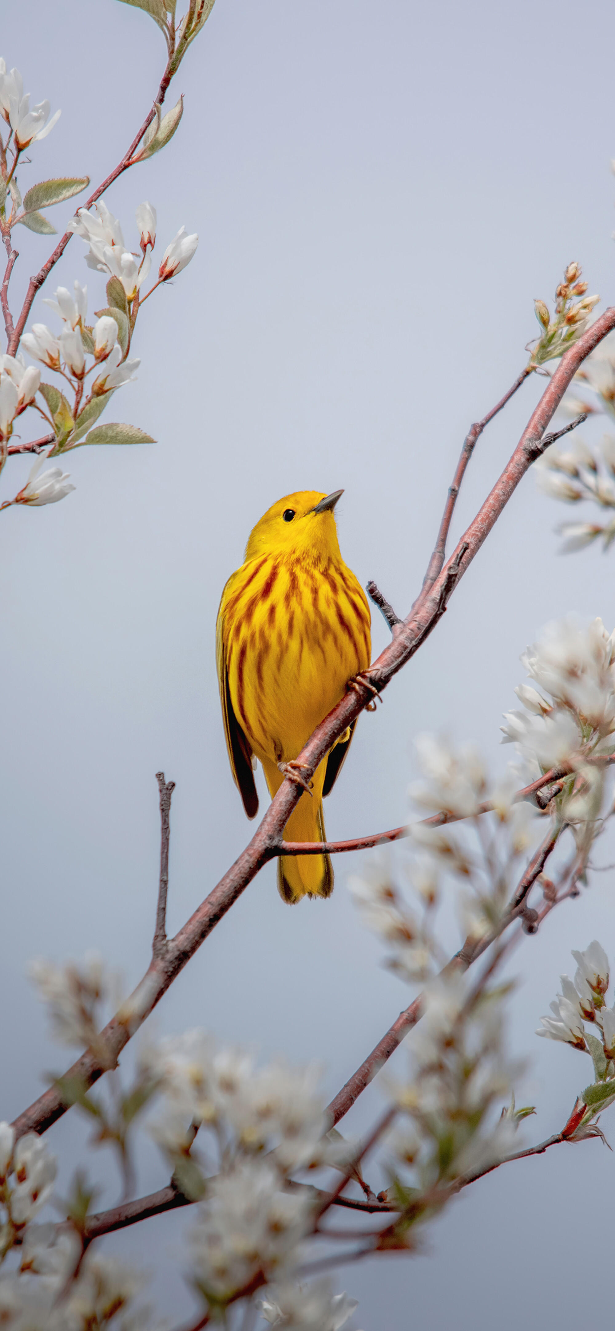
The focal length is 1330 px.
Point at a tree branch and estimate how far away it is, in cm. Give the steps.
Location: (417, 1004)
Opposite edges: (329, 1116), (561, 826)
Apparent span = sqrt((561 - 329)**2 + (1116 - 826)**2) = 371 px
True span ~ 9.0 cm
Distance = focal length * true span / apparent span = 1330 * 9.0 / 371 = 32.3 cm
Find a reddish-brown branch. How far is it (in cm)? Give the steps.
Location: (458, 479)
Opposite edges: (421, 594), (527, 367)
Apparent span = sqrt((527 - 421)**2 + (594 - 367)**2) = 251 px
True span ~ 7.4 cm
Distance = focal length * true span / apparent span = 1330 * 7.4 / 251 = 39.2 cm
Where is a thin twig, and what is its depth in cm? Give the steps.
Location: (88, 204)
Opposite edges: (8, 353), (173, 65)
Apparent span = sqrt((173 - 8)**2 + (353 - 65)**2) = 332 px
True span ~ 8.6 cm
Distance = focal length * true span / apparent span = 1330 * 8.6 / 332 = 34.5 cm
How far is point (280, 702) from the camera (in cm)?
56.8
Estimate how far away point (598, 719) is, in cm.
28.6
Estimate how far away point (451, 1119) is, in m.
0.238
